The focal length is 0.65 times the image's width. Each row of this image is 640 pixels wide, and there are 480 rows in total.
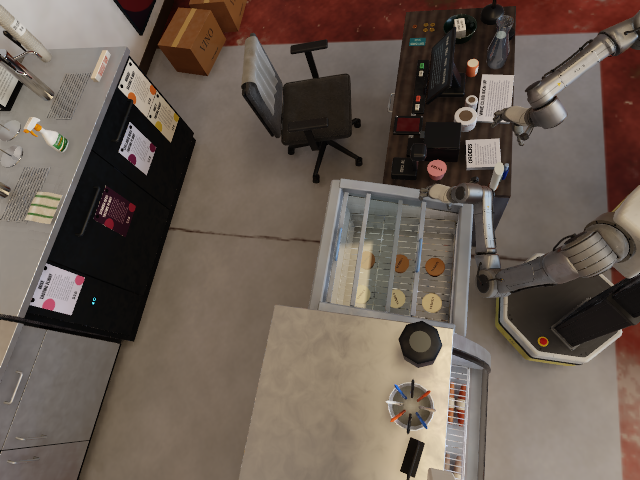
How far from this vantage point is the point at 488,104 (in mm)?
2052

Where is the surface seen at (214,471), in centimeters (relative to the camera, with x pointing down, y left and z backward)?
(132.6, 60.4, -240.1)

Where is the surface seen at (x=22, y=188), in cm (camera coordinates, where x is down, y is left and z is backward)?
(-26.9, 155.6, -219.3)

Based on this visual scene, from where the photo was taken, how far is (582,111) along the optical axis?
8.835ft

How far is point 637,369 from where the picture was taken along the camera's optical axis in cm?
213.6

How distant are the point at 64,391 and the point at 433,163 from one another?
230.0cm

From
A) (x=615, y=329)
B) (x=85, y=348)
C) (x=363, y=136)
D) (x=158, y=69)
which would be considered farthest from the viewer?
(x=158, y=69)

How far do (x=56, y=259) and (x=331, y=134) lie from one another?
1.62 m

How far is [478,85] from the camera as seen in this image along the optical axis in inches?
83.29

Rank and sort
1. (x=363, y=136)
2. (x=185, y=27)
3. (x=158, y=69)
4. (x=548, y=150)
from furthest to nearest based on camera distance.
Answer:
(x=158, y=69) > (x=185, y=27) > (x=363, y=136) > (x=548, y=150)

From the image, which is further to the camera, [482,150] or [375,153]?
[375,153]

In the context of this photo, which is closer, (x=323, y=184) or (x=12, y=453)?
(x=12, y=453)

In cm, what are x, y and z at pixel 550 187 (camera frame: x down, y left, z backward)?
(-32.1, -140.9, -256.3)

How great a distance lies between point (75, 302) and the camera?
2.27 m

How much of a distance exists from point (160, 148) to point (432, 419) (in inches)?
94.45

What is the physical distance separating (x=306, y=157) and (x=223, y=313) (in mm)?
1233

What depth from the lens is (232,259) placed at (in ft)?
9.38

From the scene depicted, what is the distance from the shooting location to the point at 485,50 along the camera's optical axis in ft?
7.15

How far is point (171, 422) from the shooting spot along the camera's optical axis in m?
2.55

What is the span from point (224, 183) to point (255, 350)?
1.25 m

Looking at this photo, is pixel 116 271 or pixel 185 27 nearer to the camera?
pixel 116 271

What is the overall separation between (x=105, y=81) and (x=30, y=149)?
1.805ft

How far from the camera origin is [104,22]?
10.520 feet
